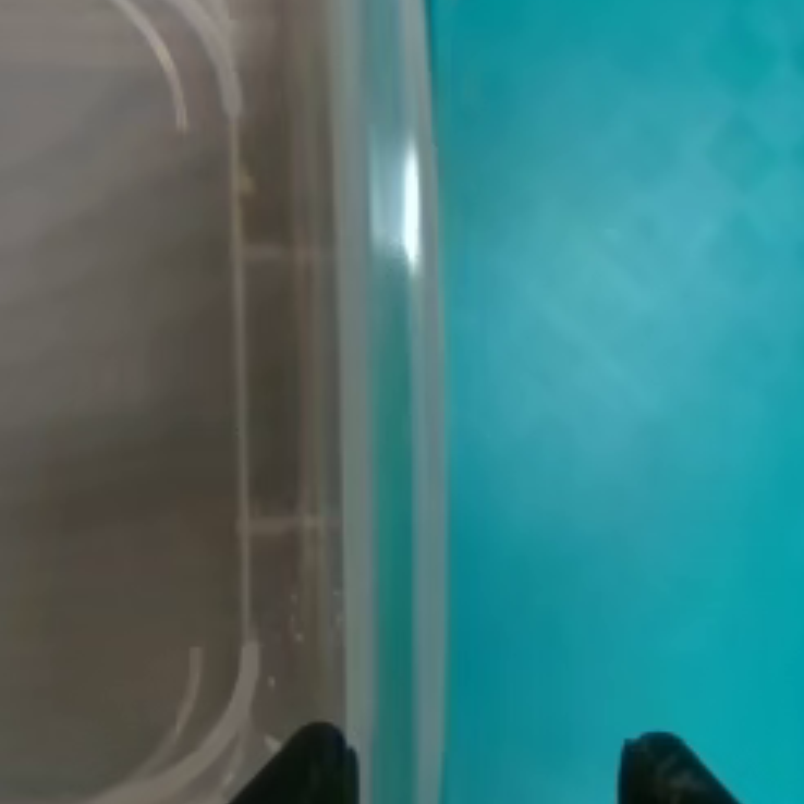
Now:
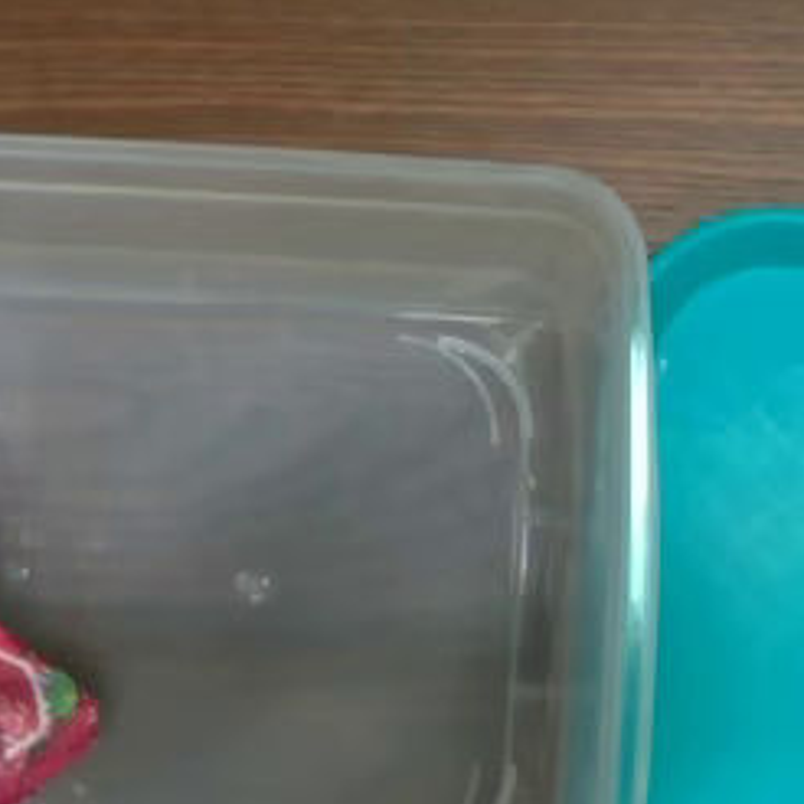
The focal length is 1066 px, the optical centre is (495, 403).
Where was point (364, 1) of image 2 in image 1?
out of view
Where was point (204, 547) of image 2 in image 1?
out of view
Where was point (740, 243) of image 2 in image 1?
out of view
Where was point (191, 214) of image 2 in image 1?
out of view
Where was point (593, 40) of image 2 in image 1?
out of view
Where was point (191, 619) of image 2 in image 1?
out of view
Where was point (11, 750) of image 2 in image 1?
out of view
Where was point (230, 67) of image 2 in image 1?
out of view
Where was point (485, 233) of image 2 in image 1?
out of view
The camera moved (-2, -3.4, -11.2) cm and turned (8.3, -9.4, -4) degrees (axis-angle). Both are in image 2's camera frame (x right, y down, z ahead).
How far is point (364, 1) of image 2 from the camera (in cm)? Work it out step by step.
Same point in image 1: out of view, so can't triangulate
Depth by eye ≈ 33.0 cm
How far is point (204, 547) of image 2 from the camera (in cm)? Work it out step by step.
Same point in image 1: out of view, so can't triangulate
Depth by eye ≈ 30.8 cm
